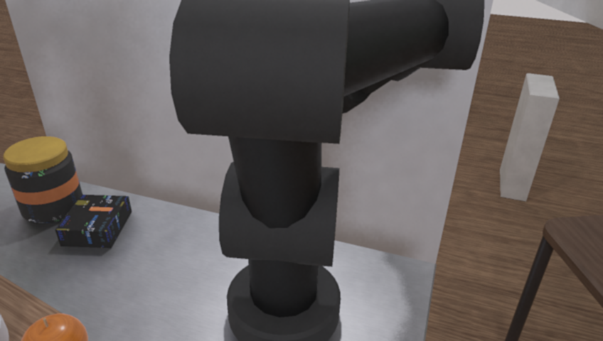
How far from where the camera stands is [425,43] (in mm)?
469

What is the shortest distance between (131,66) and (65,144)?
0.344 m

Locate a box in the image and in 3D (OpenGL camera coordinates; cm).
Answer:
(94, 221), at (-27.8, -6.8, -63.8)

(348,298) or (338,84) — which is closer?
(338,84)

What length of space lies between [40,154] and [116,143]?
17.85 inches

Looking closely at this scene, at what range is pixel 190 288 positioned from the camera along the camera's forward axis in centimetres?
57.7

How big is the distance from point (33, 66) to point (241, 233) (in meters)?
0.876

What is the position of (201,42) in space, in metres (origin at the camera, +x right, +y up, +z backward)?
(-0.060, 0.076, -0.284)

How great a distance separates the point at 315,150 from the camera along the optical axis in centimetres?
36.7

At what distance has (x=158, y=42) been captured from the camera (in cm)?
91.7

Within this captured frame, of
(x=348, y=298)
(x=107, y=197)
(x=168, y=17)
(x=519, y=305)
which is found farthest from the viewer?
(x=519, y=305)

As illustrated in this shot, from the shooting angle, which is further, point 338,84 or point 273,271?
point 273,271

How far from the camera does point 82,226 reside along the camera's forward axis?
2.058ft

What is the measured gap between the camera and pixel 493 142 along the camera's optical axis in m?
2.235

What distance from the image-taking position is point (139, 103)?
100.9 cm

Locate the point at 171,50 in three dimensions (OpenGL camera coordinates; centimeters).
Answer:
(-7.8, 7.2, -28.5)

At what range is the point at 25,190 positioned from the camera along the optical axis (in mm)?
644

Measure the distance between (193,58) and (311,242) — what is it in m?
0.207

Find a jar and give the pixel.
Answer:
(42,178)
